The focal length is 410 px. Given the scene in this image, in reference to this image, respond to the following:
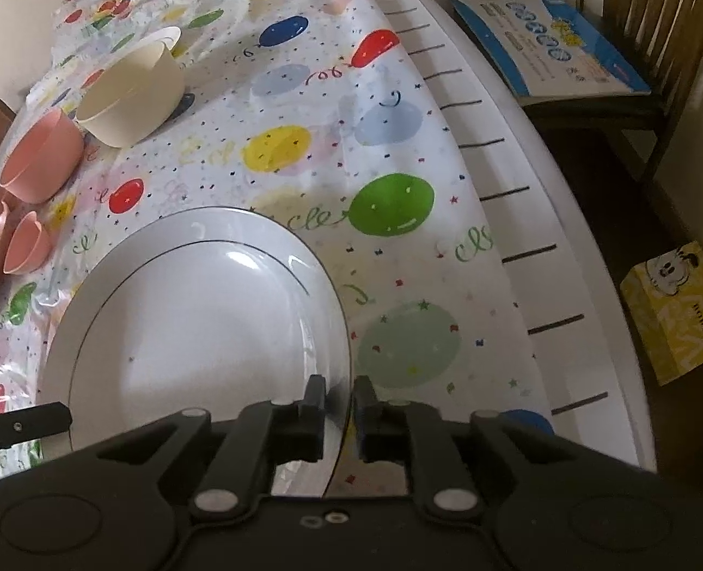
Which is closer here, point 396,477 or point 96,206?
point 396,477

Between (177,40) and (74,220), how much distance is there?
281mm

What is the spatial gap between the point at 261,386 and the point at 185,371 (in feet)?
0.157

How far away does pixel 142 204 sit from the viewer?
0.292m

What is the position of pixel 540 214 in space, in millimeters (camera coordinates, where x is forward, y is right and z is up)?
(196, 100, 37)

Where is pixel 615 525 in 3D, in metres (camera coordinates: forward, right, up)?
(0.044, 0.040, -0.036)

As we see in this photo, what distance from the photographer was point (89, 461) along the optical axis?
5.8cm

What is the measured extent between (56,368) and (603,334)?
1.009 ft

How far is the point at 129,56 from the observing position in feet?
1.096

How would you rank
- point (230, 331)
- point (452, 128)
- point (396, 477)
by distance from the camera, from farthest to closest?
point (452, 128)
point (230, 331)
point (396, 477)

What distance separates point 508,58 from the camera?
65.4 cm

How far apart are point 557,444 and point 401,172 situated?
0.607 feet

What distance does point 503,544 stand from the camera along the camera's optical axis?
0.146 feet

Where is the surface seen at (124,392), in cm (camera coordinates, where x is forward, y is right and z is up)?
(19.6, -12.7, -6.0)

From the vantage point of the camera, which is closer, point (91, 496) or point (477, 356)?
point (91, 496)

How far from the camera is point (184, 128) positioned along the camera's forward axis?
32.1 centimetres

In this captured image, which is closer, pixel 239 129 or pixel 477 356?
pixel 477 356

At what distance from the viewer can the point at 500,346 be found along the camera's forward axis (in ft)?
0.562

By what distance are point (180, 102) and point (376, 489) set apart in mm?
375

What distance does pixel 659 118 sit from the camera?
57.4 cm

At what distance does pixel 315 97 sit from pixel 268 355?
0.205 m

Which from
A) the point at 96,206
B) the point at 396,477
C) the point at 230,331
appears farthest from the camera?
the point at 96,206

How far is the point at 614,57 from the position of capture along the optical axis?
60.6 centimetres
